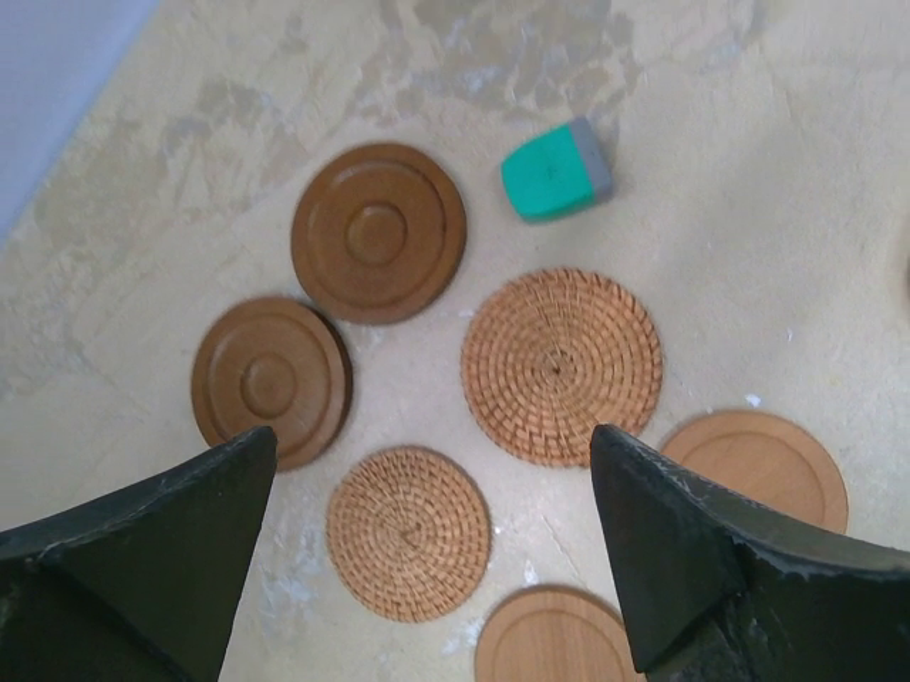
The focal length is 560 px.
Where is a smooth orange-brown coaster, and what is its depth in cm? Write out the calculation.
Location: (380, 226)
Endpoints: (378, 144), (378, 323)
Span in pixels = 323 - 144 = 179 px
Physical span ≈ 10.7 cm
Depth = focal length * physical span / span in pixels = 560 * 10.7 / 179 = 33.5 cm
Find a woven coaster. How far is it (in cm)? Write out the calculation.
Location: (560, 351)
Endpoints: (461, 367), (661, 367)
Span in pixels = 661 - 461 = 200 px
Physical span ≈ 10.7 cm
Depth = focal length * physical span / span in pixels = 560 * 10.7 / 200 = 30.0 cm
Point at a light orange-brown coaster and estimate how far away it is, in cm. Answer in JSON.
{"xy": [759, 455], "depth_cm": 27.1}
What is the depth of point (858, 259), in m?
0.269
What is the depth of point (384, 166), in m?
0.327
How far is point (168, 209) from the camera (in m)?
0.380
